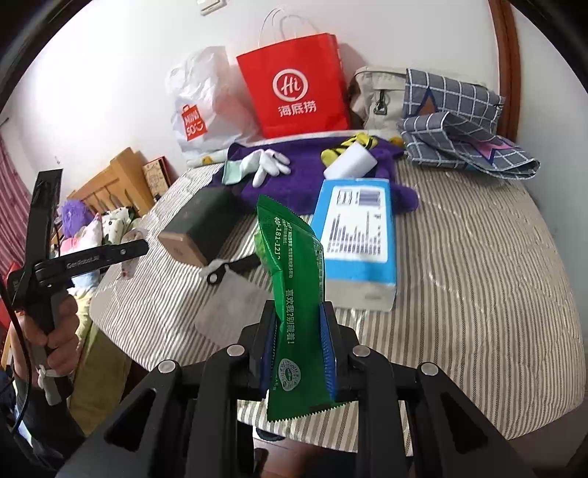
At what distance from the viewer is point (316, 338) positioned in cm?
10.6

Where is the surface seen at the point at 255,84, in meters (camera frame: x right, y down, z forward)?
(-0.106, -0.409, 0.443)

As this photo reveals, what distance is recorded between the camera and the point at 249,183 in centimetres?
44.2

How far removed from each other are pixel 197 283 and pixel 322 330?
25.8cm

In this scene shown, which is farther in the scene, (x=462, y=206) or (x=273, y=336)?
(x=462, y=206)

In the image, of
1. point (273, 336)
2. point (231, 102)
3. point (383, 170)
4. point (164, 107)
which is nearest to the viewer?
point (273, 336)

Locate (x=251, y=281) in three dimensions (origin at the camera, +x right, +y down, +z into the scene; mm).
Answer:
(-61, 40, 283)

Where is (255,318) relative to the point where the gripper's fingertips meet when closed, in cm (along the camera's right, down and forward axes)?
(-5.1, 4.2, 11.8)

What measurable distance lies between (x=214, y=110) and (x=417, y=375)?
0.62 metres

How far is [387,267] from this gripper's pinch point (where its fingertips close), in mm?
94

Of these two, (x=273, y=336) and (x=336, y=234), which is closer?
(x=273, y=336)

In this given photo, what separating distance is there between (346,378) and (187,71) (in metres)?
0.68

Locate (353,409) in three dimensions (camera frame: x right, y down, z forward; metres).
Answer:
(0.049, 0.144, 0.162)

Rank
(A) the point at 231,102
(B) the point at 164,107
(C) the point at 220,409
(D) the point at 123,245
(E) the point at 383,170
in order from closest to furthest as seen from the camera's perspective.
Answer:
(C) the point at 220,409
(D) the point at 123,245
(E) the point at 383,170
(A) the point at 231,102
(B) the point at 164,107

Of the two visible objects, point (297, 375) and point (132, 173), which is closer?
point (297, 375)

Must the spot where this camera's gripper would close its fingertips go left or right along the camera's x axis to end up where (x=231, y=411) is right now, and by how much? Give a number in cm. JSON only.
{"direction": "left", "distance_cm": 2.0}

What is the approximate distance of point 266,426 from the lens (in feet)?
0.54

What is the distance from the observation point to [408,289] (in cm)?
22.5

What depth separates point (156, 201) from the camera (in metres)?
0.79

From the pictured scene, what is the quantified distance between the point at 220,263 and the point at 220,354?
0.23 m

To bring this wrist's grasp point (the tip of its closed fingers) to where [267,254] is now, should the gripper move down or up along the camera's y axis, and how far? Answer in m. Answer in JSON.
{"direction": "up", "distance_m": 0.034}

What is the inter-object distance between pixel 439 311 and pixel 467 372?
74 mm

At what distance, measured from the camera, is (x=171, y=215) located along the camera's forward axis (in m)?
0.46

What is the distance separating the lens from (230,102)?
48.7 cm

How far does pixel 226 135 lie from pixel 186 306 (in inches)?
18.25

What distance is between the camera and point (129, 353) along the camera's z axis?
24.3 cm

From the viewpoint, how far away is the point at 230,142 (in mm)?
547
